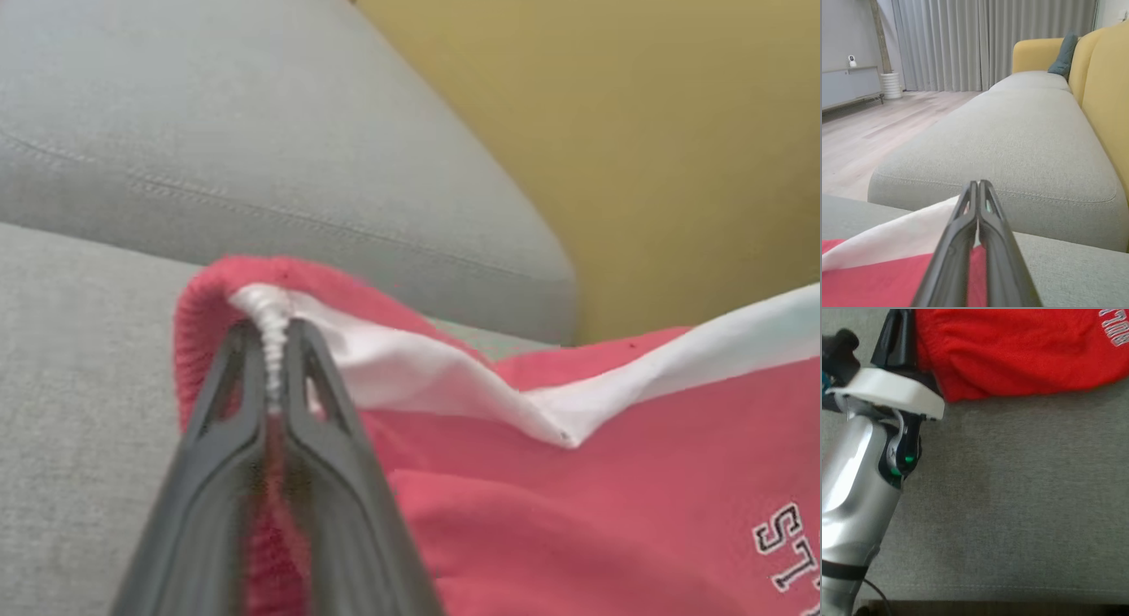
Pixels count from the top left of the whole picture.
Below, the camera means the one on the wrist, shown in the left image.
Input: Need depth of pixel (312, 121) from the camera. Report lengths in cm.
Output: approximately 51.7 centimeters
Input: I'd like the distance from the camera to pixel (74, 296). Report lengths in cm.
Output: approximately 21.9 centimeters
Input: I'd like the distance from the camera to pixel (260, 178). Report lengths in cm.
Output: approximately 44.0 centimeters
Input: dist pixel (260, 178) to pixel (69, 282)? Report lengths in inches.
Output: approximately 9.1 inches
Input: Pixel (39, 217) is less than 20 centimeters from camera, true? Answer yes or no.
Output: no
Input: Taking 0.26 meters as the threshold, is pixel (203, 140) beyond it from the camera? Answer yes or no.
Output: yes
